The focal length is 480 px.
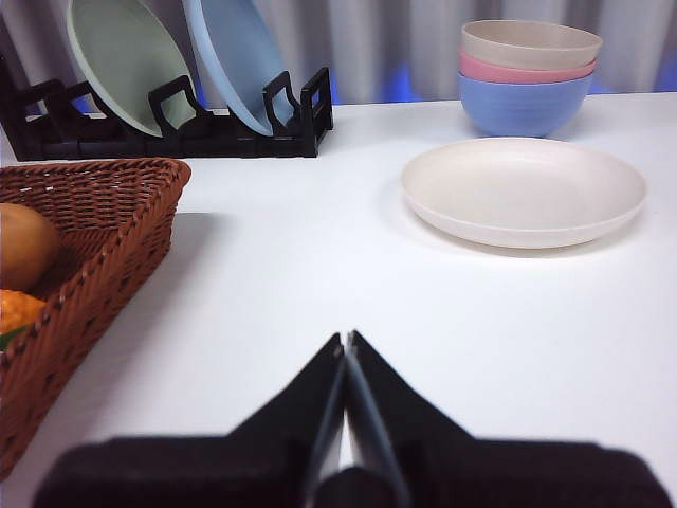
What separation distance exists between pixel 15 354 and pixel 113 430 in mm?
68

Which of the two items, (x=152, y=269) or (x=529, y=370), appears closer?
(x=529, y=370)

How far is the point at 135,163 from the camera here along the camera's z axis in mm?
400

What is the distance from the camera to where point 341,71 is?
2.404 ft

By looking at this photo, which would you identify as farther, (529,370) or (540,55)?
(540,55)

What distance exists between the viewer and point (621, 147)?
524 millimetres

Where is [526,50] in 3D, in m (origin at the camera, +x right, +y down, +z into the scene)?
(0.176, -0.199, 0.471)

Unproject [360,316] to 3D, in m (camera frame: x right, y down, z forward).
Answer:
(0.009, 0.042, 0.312)

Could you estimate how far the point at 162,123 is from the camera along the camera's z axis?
585 millimetres

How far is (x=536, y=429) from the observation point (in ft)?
0.760

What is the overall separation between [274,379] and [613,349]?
192mm

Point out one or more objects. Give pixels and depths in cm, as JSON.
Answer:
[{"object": "cream plate", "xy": [523, 192], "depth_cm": 43.6}, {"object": "basket", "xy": [101, 228], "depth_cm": 41.2}]

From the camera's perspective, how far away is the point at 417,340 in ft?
0.947

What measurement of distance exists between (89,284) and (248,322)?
0.098 meters

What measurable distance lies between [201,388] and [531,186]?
0.338m

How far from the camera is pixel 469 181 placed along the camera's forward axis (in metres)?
0.463

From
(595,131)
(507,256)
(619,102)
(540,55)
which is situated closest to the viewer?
(507,256)

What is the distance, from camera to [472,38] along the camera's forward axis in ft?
1.649
